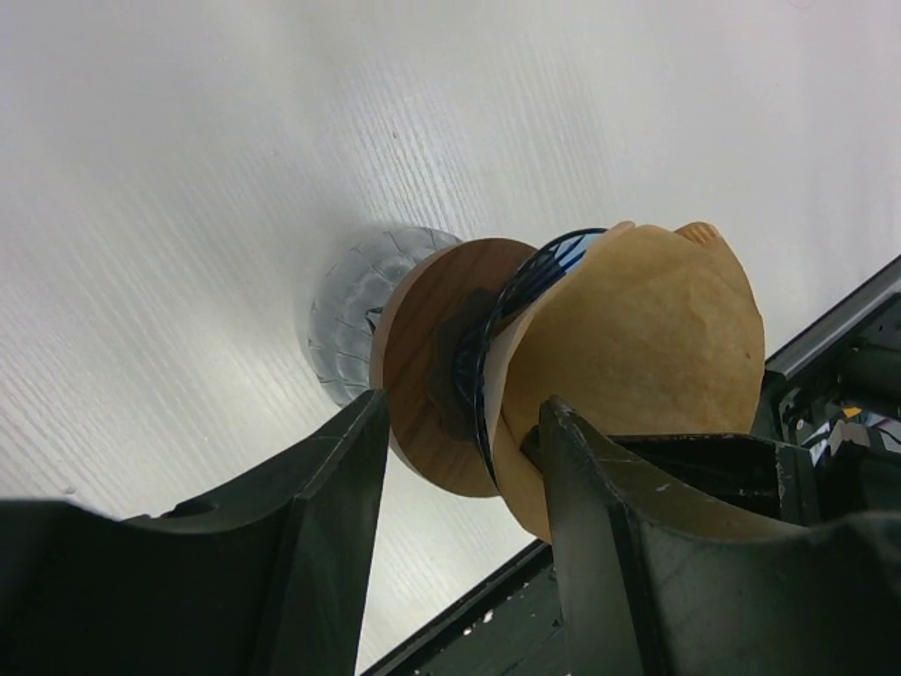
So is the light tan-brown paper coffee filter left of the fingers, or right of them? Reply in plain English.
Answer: To line up with the light tan-brown paper coffee filter, the gripper must shift right.
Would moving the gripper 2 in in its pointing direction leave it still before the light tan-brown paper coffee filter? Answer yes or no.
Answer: no
